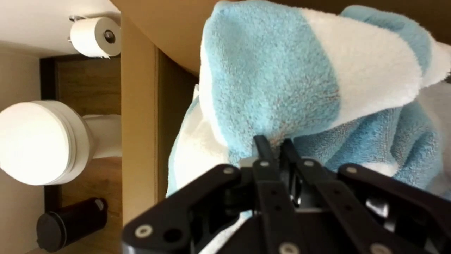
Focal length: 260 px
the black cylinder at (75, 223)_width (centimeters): 19.0
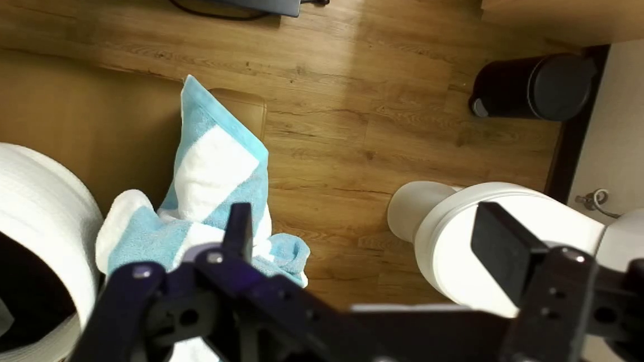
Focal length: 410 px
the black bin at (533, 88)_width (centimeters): 18.5
